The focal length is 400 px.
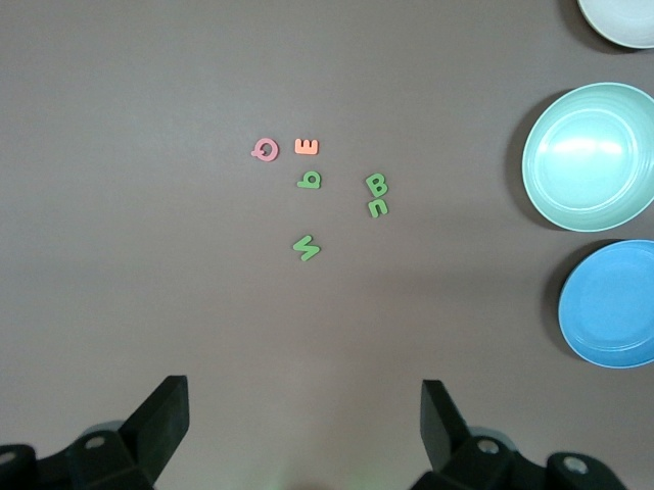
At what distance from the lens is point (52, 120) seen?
57.9 centimetres

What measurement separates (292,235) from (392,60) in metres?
0.285

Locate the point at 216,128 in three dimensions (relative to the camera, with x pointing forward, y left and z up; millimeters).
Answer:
(572, 165, 176)

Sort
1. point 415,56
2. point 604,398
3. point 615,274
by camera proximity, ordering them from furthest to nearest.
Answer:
point 604,398 > point 615,274 > point 415,56

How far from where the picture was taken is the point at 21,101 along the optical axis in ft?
1.886

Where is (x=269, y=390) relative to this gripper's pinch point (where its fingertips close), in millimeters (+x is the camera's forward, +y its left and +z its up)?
(488, 90, -171)

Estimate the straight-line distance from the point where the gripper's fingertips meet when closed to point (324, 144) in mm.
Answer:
459

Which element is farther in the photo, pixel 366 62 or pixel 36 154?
pixel 36 154

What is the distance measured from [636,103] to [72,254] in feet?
2.773

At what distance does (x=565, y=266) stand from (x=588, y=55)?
0.296m

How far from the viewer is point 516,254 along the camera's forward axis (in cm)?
59.1

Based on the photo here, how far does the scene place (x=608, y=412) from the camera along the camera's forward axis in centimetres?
63.4

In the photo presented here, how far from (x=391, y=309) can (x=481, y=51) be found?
15.33 inches

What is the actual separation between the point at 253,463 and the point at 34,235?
0.520 metres

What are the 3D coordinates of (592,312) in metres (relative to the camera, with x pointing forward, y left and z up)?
(0.590, -0.394, -0.096)

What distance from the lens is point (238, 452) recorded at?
2.227ft

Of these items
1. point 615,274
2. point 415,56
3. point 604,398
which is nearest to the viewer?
point 415,56

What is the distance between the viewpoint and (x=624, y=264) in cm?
57.4

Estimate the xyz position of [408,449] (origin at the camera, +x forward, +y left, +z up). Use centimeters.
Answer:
(66.4, -13.2, -33.8)

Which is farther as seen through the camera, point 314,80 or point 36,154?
point 36,154

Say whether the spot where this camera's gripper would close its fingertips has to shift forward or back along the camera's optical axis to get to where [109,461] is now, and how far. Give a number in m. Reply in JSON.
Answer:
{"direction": "back", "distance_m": 0.060}

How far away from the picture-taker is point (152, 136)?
57.8cm

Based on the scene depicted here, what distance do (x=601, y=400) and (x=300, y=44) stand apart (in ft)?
2.348

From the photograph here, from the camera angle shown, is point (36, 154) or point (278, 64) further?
point (36, 154)

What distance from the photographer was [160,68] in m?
0.558

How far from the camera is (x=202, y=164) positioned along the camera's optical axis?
58.3 cm

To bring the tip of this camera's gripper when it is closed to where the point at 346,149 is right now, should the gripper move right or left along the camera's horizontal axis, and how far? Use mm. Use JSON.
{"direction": "right", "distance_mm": 34}
